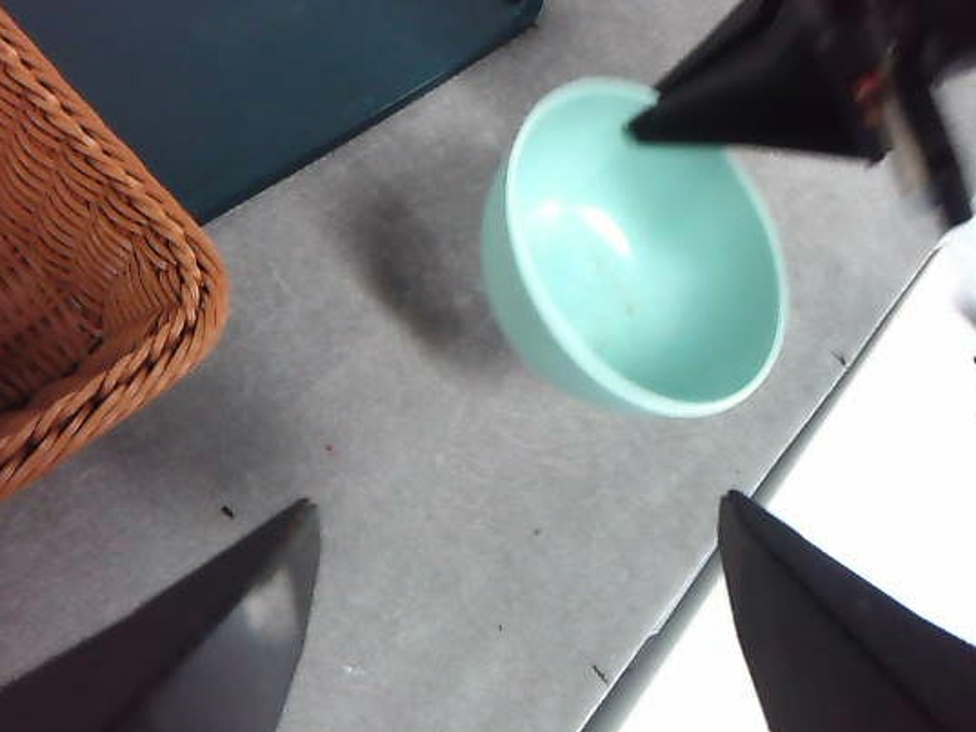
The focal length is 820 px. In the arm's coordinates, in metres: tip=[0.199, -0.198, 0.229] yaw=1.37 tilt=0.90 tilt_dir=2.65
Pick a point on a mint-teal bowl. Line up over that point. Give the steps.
Mint-teal bowl: pixel (631, 257)
Going straight down, the gripper lands at: (335, 662)
Offset right in the picture ≈ 0.103 m
Offset up in the picture ≈ 0.159 m
Picture right, in the arm's axes = (cos(yaw), sin(yaw)) = (cos(1.37), sin(1.37)) = (0.199, 0.980)
Picture up, in the arm's axes = (-sin(yaw), cos(yaw)) = (-0.980, 0.199)
Move = offset right · picture right + offset up · picture up = 0.103 · (0.199, 0.980) + 0.159 · (-0.980, 0.199) = (-0.135, 0.133) m
Goal = tip + move = (0.199, -0.198) + (-0.135, 0.133) = (0.064, -0.065) m
Distance to move = √((-0.135)² + 0.133²) = 0.190 m
Lined up before the move (within 0.02 m)? 0.190 ≥ 0.02, so no
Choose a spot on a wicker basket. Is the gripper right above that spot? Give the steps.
Wicker basket: pixel (79, 287)
Going straight down, the gripper lands at: (335, 662)
Offset right in the picture ≈ -0.106 m
Offset up in the picture ≈ 0.119 m
Picture right, in the arm's axes = (cos(yaw), sin(yaw)) = (cos(1.37), sin(1.37)) = (0.199, 0.980)
Picture up, in the arm's axes = (-sin(yaw), cos(yaw)) = (-0.980, 0.199)
Move = offset right · picture right + offset up · picture up = -0.106 · (0.199, 0.980) + 0.119 · (-0.980, 0.199) = (-0.138, -0.080) m
Goal = tip + move = (0.199, -0.198) + (-0.138, -0.080) = (0.061, -0.278) m
Distance to move = √((-0.138)² + (-0.080)²) = 0.160 m
Lined up (within 0.02 m)? 0.160 ≥ 0.02, so no
